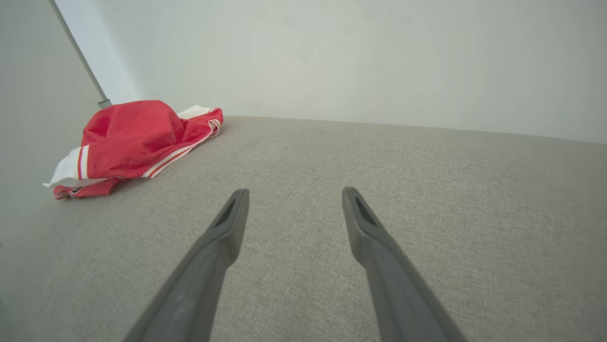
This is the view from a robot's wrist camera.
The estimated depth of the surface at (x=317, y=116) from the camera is 67 centimeters.
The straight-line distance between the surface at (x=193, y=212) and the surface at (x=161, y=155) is 16 centimeters.
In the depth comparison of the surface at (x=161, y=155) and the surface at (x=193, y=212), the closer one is the surface at (x=193, y=212).
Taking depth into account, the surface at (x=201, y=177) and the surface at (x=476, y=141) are 39 centimeters apart.
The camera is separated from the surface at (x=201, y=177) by 33 centimeters.
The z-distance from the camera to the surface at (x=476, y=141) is 31 centimeters.
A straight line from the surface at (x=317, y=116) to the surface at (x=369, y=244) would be 64 centimeters long.
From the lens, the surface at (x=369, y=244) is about 8 centimeters away.
